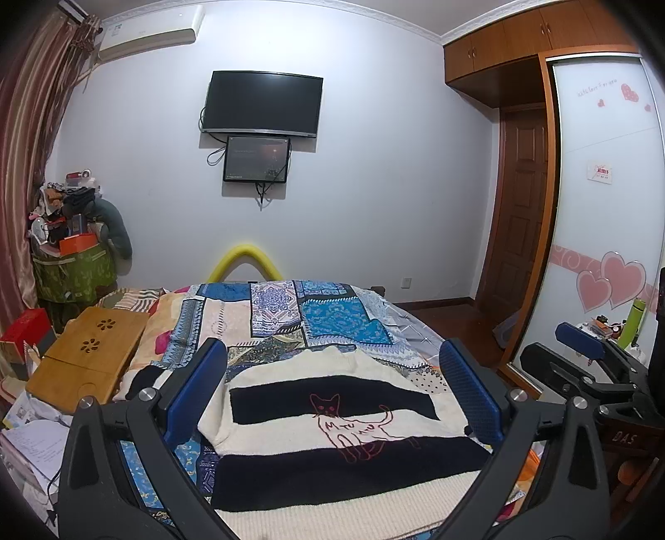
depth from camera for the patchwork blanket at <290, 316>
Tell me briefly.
It's 84.1 cm away.
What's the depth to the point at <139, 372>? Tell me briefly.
About 44.4 cm from the camera.
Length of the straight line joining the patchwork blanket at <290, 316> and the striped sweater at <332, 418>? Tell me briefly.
They're about 49.3 cm apart.
